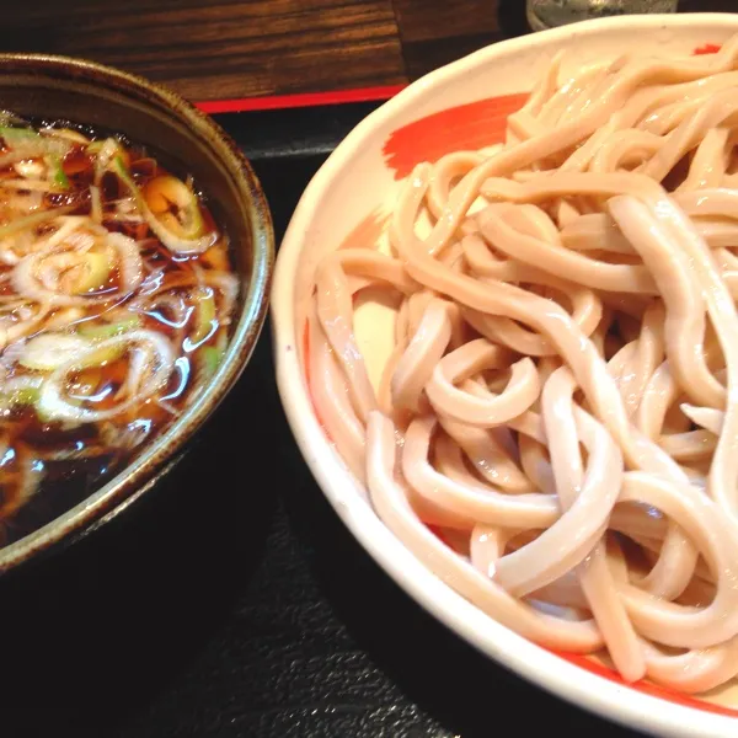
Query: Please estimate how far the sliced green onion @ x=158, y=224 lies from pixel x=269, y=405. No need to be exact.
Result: 5 centimeters.
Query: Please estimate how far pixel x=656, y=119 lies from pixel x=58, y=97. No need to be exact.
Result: 15 centimeters.
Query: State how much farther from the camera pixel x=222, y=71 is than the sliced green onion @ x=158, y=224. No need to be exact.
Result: 7 centimeters.
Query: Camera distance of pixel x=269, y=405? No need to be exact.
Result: 27 centimeters.
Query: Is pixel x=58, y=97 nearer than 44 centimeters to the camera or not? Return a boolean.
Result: True
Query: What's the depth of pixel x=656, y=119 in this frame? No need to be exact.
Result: 28 centimeters.
